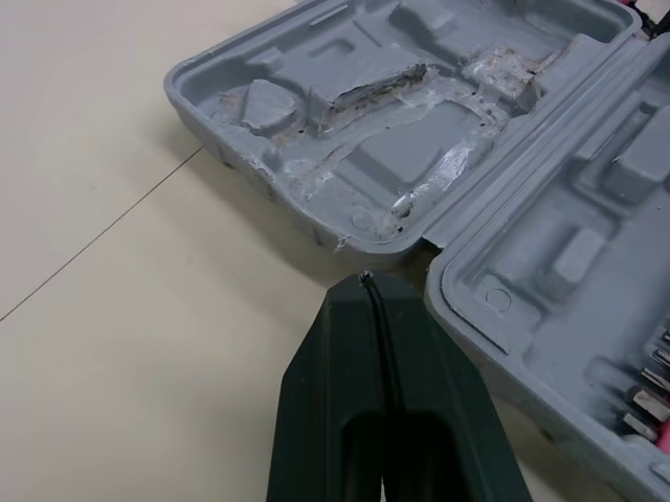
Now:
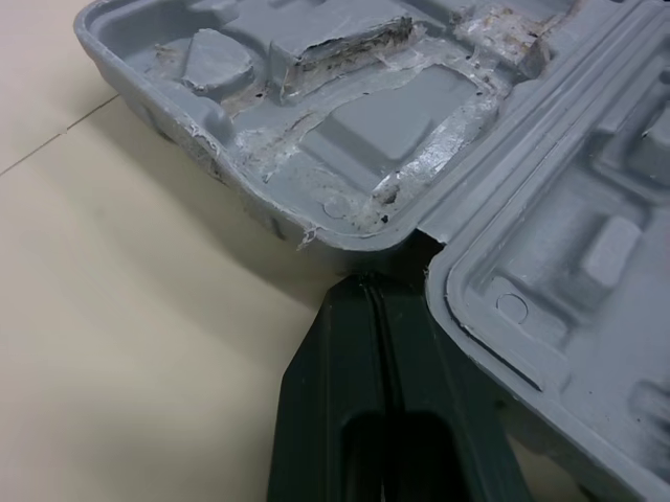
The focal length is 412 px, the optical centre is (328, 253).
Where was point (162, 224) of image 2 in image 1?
[240, 251]
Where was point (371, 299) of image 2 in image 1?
on the gripper
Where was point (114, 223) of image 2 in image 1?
[202, 249]
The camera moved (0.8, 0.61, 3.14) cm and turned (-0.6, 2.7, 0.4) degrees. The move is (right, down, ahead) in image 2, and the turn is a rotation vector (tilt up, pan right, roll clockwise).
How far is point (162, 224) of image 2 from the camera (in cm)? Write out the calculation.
Same point in image 1: (240, 251)
Lens distortion: small
With the camera's turn undone = (240, 251) rotated by (0.6, -2.7, -0.4) degrees = (219, 247)
Disparity in x = 219 - 162 = 57 px
Pixels from centre = 219 - 328 = -109 px
Depth = (focal length * move right - pixels from centre * move ahead) / disparity = (412 * 0.8 - (-109) * 3.14) / 57 = (329.6 - (-342.26)) / 57 = 671.86 / 57 = 11.8 cm
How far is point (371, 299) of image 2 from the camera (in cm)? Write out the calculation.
Same point in image 1: it moves with the camera, so can't triangulate
Depth by eye: about 7.7 cm
